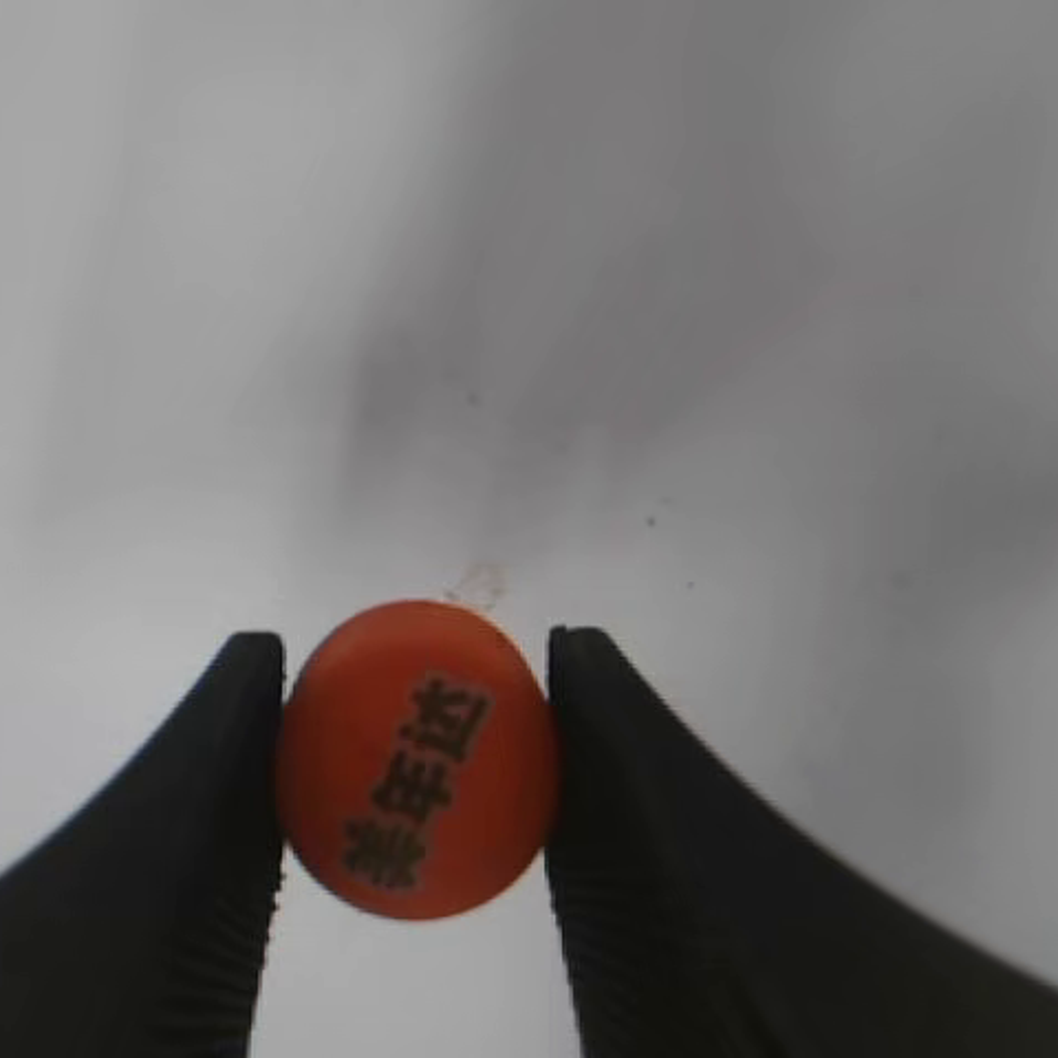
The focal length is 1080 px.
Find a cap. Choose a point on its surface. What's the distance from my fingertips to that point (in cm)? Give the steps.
Where the fingertips would meet: pixel (420, 714), depth ~ 12.1 cm
Cap: pixel (415, 759), depth ~ 9.9 cm
Forward = object depth - fingertip depth = 9.9 - 12.1 = -2.2 cm
Right of the fingertips ~ 0.0 cm
Down from the fingertips ~ -0.1 cm
Straight-line distance = sqrt(forward**2 + right**2 + down**2) = sqrt((-2.2)**2 + 0.0**2 + (-0.1)**2) = 2.2 cm
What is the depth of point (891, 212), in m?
0.140
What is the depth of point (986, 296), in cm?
14.2
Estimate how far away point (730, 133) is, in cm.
14.0
